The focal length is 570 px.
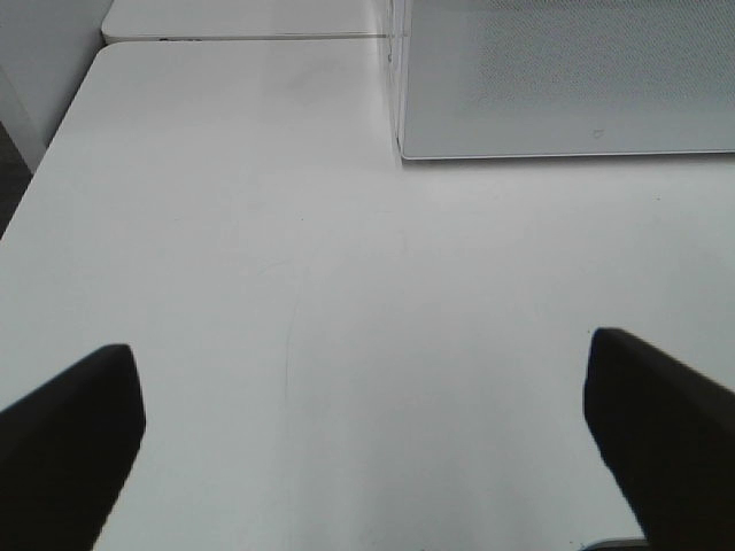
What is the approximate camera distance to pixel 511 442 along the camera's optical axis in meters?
0.372

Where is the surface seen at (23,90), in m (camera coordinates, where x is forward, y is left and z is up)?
(0.552, 0.330, 0.155)

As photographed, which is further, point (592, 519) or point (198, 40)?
point (198, 40)

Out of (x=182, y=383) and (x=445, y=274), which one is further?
(x=445, y=274)

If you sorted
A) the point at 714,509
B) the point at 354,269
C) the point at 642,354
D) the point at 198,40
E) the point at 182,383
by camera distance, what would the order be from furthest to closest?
1. the point at 198,40
2. the point at 354,269
3. the point at 182,383
4. the point at 642,354
5. the point at 714,509

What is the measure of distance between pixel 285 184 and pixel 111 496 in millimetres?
442

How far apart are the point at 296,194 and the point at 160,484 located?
0.269 metres

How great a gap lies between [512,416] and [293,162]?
314mm

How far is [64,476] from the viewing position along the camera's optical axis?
0.306 feet

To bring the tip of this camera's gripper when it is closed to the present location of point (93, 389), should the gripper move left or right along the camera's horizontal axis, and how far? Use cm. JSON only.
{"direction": "left", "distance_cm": 4.8}

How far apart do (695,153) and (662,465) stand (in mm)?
551

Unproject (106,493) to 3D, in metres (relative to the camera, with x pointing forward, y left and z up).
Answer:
(0.106, 0.048, -0.045)

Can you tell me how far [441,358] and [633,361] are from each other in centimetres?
31.5

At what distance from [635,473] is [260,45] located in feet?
2.261

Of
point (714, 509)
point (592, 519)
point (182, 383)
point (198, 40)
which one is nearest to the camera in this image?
point (714, 509)

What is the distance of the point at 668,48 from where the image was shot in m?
0.463

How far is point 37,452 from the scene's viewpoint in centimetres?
8.6

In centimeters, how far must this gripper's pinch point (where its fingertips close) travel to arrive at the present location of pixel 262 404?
28.9

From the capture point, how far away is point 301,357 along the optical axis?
414mm

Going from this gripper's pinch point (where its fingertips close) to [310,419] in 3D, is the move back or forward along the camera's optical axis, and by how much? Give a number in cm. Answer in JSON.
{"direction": "forward", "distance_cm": 26.2}

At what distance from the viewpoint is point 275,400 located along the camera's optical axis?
1.288ft

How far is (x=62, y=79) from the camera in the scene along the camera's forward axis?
2.057 ft

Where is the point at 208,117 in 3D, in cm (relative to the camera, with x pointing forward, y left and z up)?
(60.6, 16.7, 14.2)

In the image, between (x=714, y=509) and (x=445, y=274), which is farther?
(x=445, y=274)

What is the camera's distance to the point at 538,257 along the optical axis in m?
0.474

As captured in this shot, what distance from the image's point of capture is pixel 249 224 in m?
0.502

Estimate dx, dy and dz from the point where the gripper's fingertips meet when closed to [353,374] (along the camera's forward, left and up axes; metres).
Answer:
(0.284, 0.009, -0.057)
